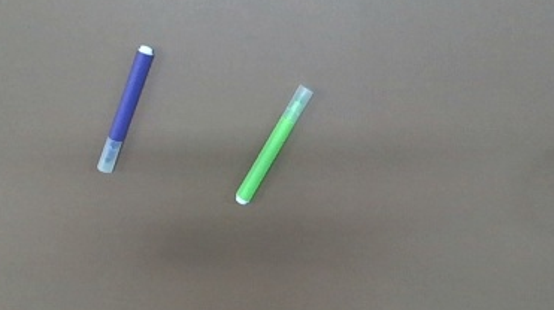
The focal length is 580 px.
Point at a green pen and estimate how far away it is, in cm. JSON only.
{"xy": [279, 133], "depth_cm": 55.6}
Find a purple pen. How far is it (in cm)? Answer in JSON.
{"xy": [144, 54], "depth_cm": 54.7}
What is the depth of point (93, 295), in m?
0.619
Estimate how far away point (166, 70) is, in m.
0.557
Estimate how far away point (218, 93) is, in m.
0.559
